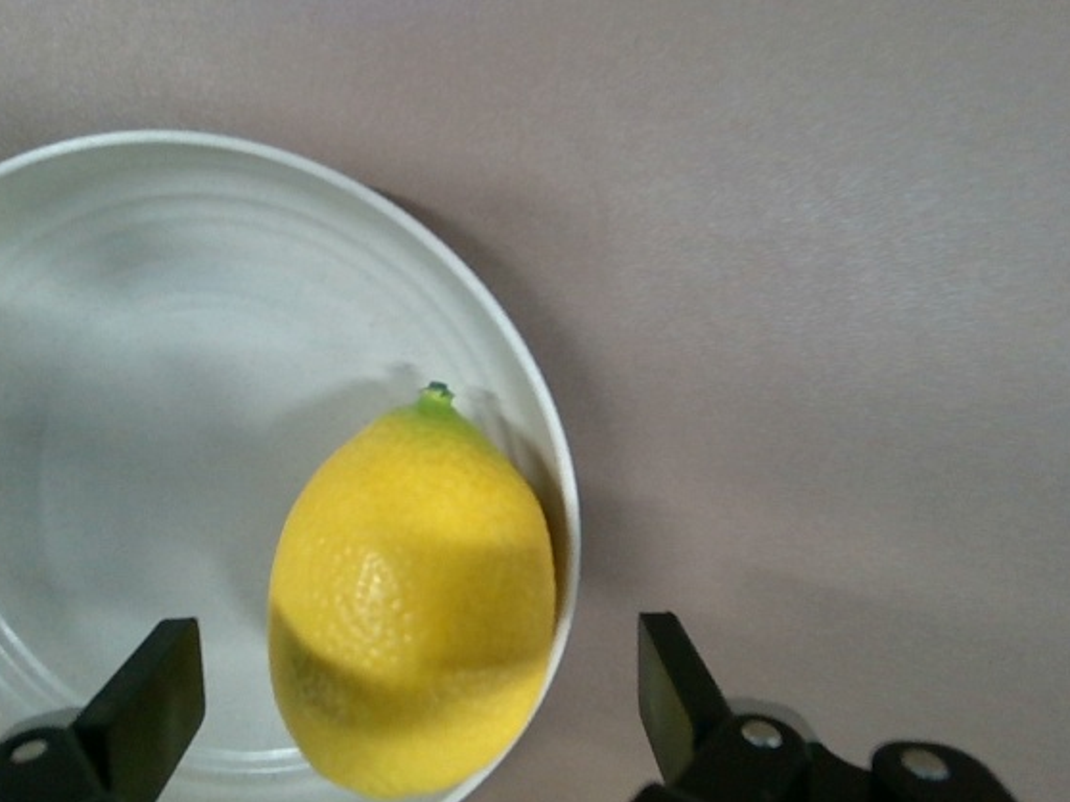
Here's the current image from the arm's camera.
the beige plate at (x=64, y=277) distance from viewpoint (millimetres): 192
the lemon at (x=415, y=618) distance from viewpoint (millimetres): 145
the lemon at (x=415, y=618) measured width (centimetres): 7.0
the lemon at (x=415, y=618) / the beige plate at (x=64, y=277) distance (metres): 0.128
